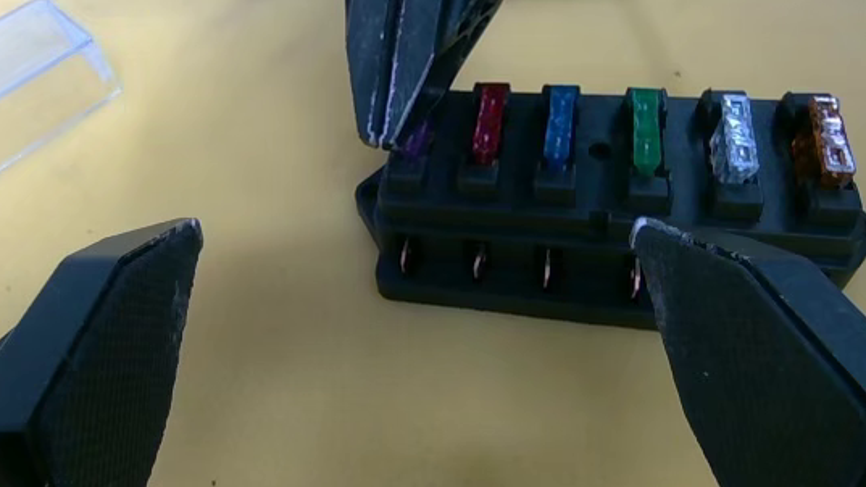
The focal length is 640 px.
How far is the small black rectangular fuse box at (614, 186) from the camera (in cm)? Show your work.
True size ≈ 4.9 cm
Edge pixels: (610, 323), (618, 96)
Size in pixels = sqrt((618 - 610)^2 + (323 - 96)^2) = 227 px
Distance = focal length * true size / size in pixels = 640 * 4.9 / 227 = 13.8 cm
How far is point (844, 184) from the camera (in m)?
0.117
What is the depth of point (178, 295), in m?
0.094
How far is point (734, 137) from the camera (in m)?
0.123
